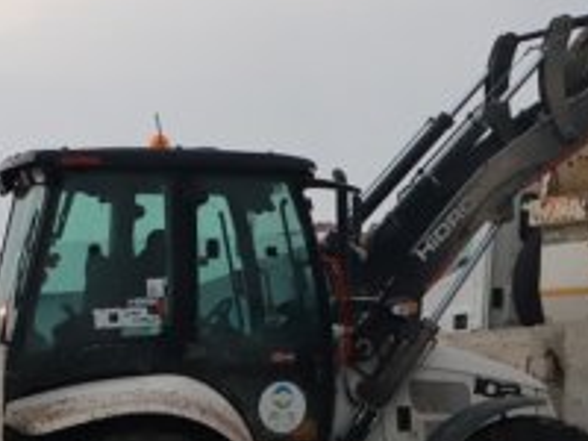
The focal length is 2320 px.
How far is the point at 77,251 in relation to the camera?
10415mm

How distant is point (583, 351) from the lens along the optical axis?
11.9 metres

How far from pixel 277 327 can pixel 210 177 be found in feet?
2.47

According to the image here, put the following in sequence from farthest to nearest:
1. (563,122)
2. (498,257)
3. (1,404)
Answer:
1. (498,257)
2. (563,122)
3. (1,404)

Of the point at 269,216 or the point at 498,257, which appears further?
the point at 498,257

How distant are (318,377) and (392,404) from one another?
44 cm

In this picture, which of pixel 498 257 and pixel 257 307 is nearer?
pixel 257 307

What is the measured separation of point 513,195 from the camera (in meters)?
11.8

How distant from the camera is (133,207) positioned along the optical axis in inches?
411

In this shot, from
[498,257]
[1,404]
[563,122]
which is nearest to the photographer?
[1,404]

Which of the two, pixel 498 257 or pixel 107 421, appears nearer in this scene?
pixel 107 421

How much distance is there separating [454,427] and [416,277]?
115 cm

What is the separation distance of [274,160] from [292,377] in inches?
39.4

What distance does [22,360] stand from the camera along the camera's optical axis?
10.3m

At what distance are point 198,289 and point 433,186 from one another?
1.85 m

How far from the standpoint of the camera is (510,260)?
15579 mm

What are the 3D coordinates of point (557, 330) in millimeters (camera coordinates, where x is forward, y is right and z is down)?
(12186, 1371, 577)

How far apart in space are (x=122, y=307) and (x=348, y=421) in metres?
1.23

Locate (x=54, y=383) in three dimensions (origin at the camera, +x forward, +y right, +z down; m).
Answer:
(10.31, -1.07, 0.73)

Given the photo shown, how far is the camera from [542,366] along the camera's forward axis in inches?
483

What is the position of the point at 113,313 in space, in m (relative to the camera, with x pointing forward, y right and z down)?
(10.38, -0.81, 0.42)

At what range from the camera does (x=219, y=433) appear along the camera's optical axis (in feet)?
33.2

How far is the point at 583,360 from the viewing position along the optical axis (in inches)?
468
